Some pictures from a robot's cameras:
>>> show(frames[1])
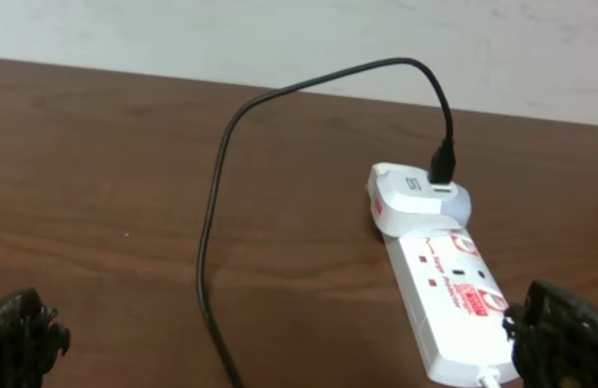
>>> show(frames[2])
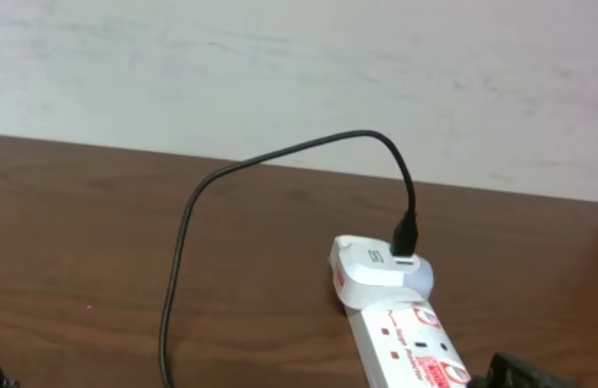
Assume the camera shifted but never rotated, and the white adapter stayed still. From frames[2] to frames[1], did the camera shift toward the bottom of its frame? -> Yes
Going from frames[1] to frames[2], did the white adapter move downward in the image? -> Yes
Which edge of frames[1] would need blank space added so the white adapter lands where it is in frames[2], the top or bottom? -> Top
